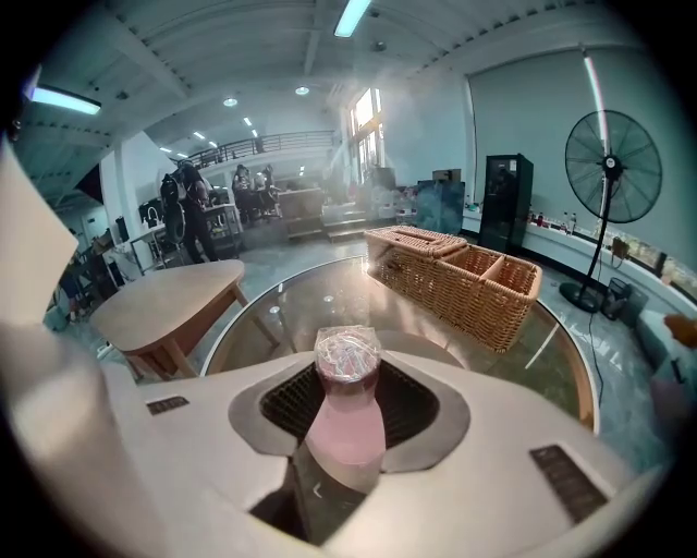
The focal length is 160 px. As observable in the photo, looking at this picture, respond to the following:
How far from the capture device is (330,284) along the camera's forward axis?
0.421 meters

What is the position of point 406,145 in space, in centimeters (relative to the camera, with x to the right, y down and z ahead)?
(124.5, -285.1, 300.7)

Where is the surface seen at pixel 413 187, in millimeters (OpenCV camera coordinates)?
(1175, -1615, 2779)

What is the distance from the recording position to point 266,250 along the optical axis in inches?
96.77

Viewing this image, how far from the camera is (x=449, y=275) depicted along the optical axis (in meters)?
0.204

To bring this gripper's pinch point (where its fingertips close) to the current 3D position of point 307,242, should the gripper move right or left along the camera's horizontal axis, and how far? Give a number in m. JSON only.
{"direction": "left", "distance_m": 0.680}

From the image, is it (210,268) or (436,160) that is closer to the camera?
(210,268)

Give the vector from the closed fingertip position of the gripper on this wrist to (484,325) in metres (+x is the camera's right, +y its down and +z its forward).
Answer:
(0.183, 0.014, 0.072)

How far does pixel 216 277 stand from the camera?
470 millimetres

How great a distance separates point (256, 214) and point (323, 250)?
1613mm

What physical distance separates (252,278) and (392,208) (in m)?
2.574

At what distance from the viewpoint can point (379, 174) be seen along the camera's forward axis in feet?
10.481

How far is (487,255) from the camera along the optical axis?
0.820 ft

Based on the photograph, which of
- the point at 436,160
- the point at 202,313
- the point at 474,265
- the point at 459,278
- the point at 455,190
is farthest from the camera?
the point at 436,160

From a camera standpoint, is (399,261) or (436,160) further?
(436,160)

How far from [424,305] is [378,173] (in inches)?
145.30

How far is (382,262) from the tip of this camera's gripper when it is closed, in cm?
23.2

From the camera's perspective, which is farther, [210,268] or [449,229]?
[449,229]

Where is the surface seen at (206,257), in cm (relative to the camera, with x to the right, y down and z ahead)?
(-203.5, -23.3, 189.3)

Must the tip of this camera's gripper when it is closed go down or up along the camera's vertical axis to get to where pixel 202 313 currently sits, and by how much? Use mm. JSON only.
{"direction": "down", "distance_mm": 42}

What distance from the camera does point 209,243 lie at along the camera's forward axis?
1.882 meters

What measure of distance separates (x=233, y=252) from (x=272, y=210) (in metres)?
1.002

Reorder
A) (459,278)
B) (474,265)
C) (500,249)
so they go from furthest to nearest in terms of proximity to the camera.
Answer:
(500,249), (474,265), (459,278)

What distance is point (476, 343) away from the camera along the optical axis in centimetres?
19.1

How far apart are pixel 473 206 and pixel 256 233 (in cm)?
372.2

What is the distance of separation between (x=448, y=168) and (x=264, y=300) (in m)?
3.309

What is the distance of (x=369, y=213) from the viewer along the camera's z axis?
10.448ft
